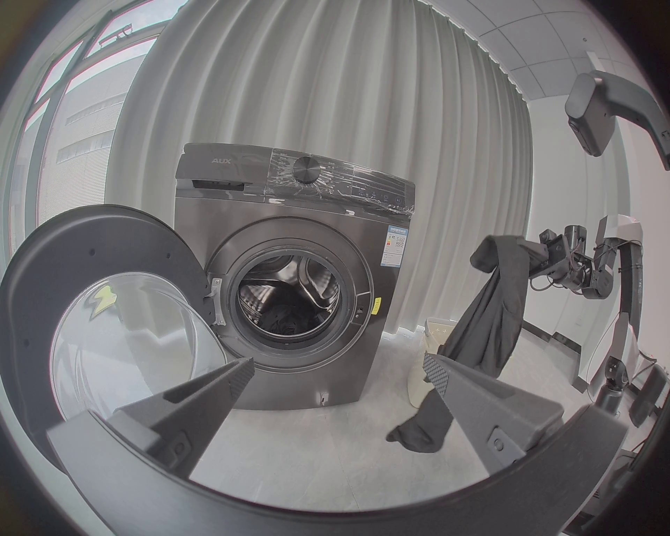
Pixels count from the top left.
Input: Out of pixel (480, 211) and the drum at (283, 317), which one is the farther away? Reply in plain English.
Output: Of the pair pixel (480, 211) and the drum at (283, 317), the one farther out is pixel (480, 211).
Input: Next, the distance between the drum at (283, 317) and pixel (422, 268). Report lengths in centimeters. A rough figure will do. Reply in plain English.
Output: The estimated distance from pixel (422, 268) to the drum at (283, 317) is 91 cm.
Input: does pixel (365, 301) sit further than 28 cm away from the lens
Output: yes
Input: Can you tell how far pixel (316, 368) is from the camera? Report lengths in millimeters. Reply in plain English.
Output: The camera sees pixel (316, 368) at a depth of 521 mm.
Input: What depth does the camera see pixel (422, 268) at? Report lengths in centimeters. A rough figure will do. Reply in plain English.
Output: Measured from the camera, pixel (422, 268) is 112 cm away.
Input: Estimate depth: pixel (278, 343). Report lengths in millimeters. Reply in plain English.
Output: The range from the camera to pixel (278, 343) is 516 mm.
